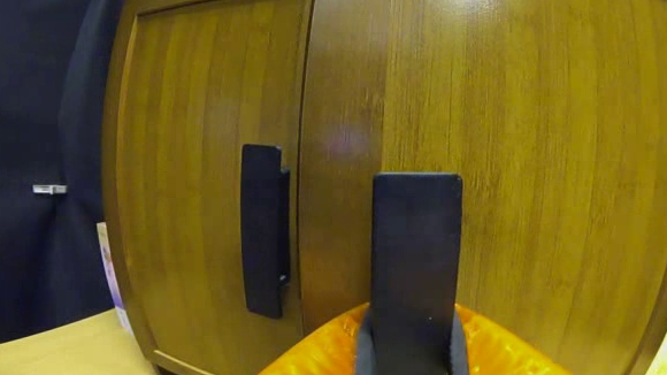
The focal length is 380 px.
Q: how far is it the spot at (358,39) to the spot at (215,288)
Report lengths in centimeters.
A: About 28.9 cm.
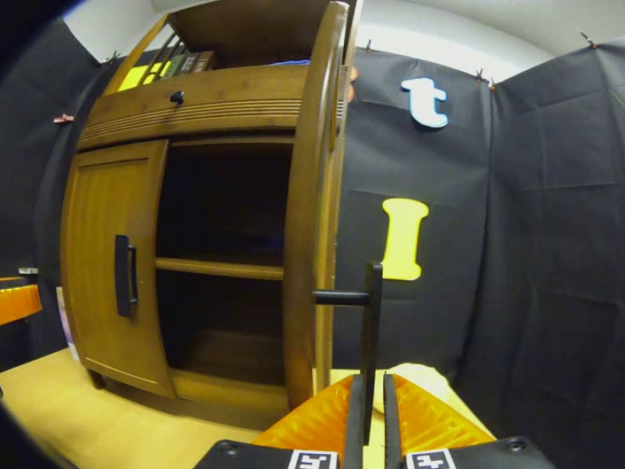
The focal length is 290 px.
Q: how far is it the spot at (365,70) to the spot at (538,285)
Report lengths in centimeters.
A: About 112.7 cm.
